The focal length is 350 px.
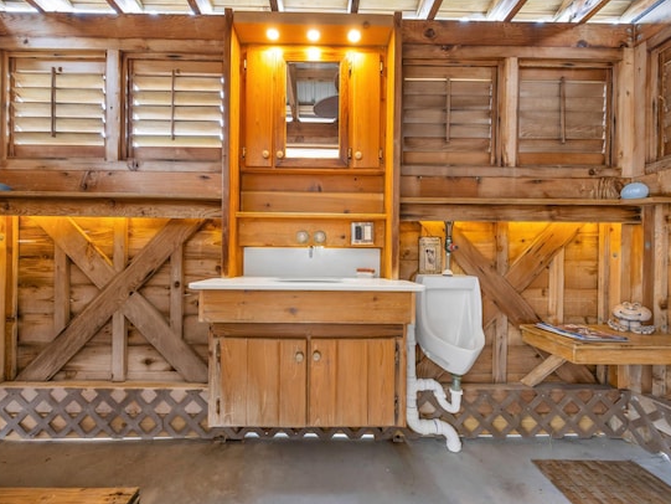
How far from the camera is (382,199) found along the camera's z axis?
8.03ft

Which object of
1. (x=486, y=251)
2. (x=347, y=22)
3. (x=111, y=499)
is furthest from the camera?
(x=486, y=251)

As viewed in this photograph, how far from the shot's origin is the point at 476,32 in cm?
244

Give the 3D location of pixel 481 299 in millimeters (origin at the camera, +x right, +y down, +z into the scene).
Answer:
(1016, 333, 2456)

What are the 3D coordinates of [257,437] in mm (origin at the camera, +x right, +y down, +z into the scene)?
(-515, 1218, 2262)

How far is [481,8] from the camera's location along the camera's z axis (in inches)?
95.8

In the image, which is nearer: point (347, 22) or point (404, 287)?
point (404, 287)

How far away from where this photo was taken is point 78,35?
2.31 m

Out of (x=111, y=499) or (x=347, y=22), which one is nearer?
(x=111, y=499)

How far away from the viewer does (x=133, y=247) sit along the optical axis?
95.4 inches

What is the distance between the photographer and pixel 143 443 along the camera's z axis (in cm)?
220

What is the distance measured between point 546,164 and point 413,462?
218 centimetres

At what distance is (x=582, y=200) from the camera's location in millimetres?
2283

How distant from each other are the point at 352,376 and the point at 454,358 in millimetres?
680

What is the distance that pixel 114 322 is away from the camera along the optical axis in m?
2.36

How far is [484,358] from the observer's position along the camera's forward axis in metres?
2.51

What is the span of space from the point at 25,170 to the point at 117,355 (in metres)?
1.42

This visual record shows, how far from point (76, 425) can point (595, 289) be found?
12.1ft

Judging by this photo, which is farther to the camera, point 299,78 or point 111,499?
point 299,78

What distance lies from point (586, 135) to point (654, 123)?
1.17 feet

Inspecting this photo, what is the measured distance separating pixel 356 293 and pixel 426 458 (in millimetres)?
1177

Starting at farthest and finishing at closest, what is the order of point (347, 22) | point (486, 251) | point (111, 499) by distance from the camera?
point (486, 251)
point (347, 22)
point (111, 499)

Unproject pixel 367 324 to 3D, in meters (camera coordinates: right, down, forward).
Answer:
(0.17, 0.38, 1.82)
